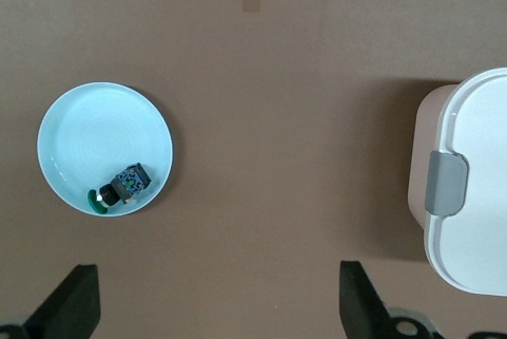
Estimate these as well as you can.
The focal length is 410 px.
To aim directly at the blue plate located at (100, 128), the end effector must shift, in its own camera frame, up.
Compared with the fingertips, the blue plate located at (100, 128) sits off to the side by 7.6 in left.
